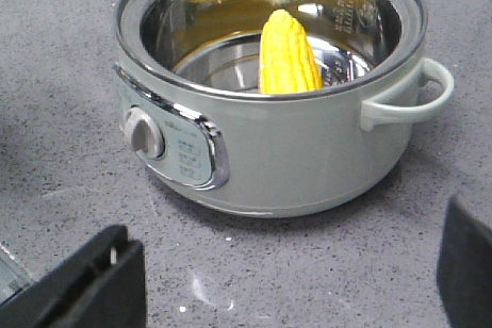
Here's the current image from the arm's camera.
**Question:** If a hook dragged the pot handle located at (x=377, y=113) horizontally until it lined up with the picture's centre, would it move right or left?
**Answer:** Left.

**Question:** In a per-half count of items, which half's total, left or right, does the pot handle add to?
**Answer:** Right.

